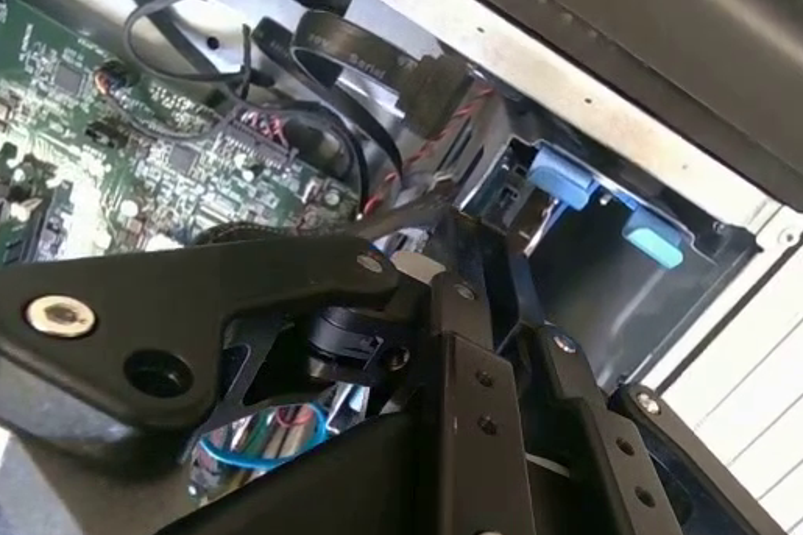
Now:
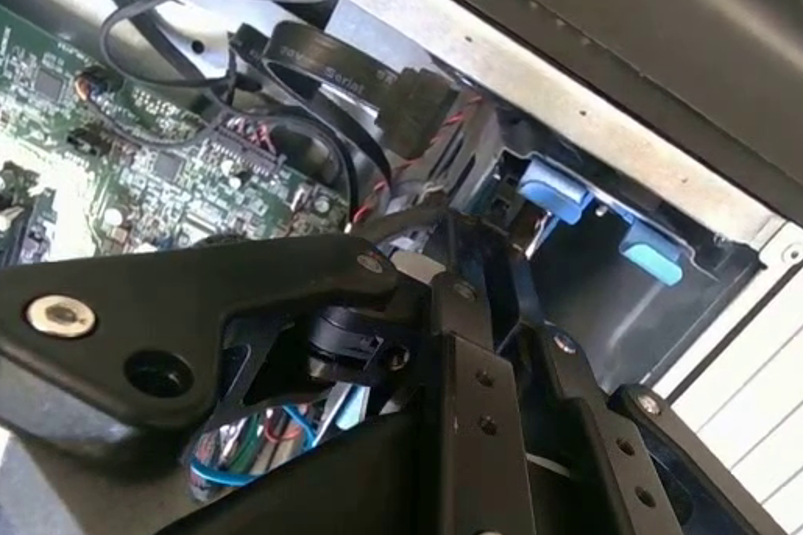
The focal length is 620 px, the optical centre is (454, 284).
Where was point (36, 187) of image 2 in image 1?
[54, 180]
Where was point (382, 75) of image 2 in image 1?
[403, 62]
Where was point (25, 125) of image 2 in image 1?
[45, 118]
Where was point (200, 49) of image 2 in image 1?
[215, 45]
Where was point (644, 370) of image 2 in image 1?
[646, 352]
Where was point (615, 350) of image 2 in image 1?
[617, 336]
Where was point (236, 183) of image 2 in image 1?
[249, 176]
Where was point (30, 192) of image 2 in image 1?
[48, 184]
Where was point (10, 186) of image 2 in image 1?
[29, 178]
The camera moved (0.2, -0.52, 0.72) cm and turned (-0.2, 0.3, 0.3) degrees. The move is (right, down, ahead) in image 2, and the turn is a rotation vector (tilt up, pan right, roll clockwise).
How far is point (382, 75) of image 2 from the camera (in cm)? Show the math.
In image 1: (403, 62)
Lens distortion: small
Without the rotation = (403, 62) rotated by (0.2, -0.3, -0.3) degrees = (398, 60)
Parallax in x = 398 − 382 = 16 px
Pixels from centre = 398 − 454 = -56 px
Depth = (focal length × move right − pixels from centre × move ahead) / parallax = (620 × 0.2 − (-56) × 0.72) / 16 = (124 − (-40.32)) / 16 = 164.32 / 16 = 10.3 cm
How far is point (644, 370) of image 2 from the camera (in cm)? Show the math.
In image 1: (646, 352)
Lens distortion: small
Without the rotation = (646, 352) rotated by (0.2, -0.3, -0.3) degrees = (643, 349)
Parallax in y = 349 − 370 = -21 px
Pixels from centre = 349 − 284 = 65 px
Depth = (focal length × move down − pixels from centre × move ahead) / parallax = (620 × (-0.52) − 65 × 0.72) / (-21) = (-322.4 − 46.8) / (-21) = -369.2 / (-21) = 17.6 cm
